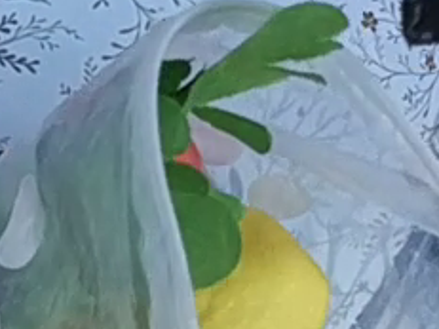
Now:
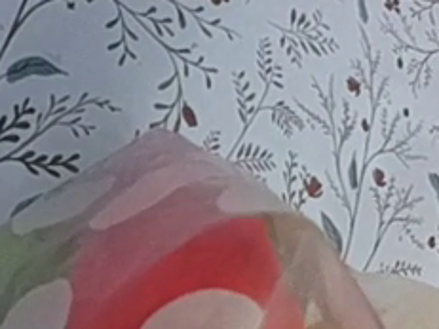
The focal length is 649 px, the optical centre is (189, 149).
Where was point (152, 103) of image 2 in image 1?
[110, 41]
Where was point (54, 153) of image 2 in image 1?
[21, 55]
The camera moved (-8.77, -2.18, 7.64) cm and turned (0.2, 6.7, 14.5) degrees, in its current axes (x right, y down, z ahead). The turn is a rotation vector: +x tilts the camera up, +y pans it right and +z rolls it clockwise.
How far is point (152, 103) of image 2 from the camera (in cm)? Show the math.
Same point in image 1: (110, 41)
Lens distortion: small
Without the rotation = (110, 41) rotated by (-0.2, -6.7, -14.5) degrees = (7, 74)
Shift in x = 7 - 152 = -145 px
Pixels from centre = 7 - 189 = -182 px
Depth = (focal length · move right - pixels from centre · move ahead) / shift = (649 · (-8.77) - (-182) · 7.64) / (-145) = (-5691.73 - (-1390.48)) / (-145) = -4301.25 / (-145) = 29.7 cm
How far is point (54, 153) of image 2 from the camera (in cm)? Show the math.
Same point in image 1: (21, 55)
Lens distortion: too large to triangulate
Estimated depth ≈ 25.8 cm
